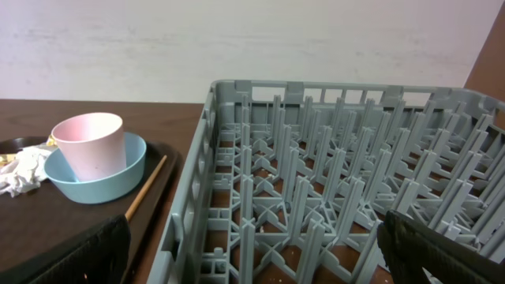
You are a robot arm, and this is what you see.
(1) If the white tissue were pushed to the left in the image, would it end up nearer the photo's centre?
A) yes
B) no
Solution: B
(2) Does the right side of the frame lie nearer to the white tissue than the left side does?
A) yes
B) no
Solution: B
